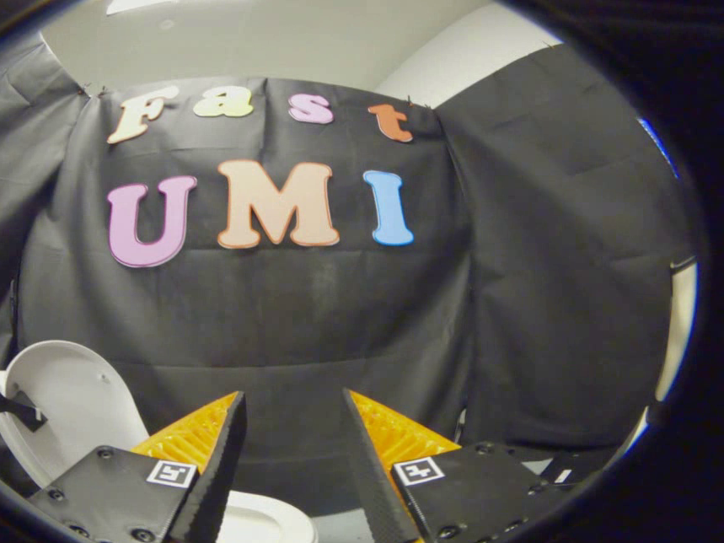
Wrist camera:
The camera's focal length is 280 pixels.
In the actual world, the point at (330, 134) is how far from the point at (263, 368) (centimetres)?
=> 91.0 centimetres
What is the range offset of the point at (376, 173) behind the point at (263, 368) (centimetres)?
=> 25.3 centimetres
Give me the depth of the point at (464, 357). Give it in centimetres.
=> 96.9 centimetres
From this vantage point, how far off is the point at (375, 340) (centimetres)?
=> 81.2 centimetres
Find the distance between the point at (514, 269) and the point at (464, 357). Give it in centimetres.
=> 42.1 centimetres
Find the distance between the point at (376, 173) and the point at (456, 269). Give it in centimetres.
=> 49.2 centimetres
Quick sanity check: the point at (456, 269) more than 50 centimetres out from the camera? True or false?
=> True
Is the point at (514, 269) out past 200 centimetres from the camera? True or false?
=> False
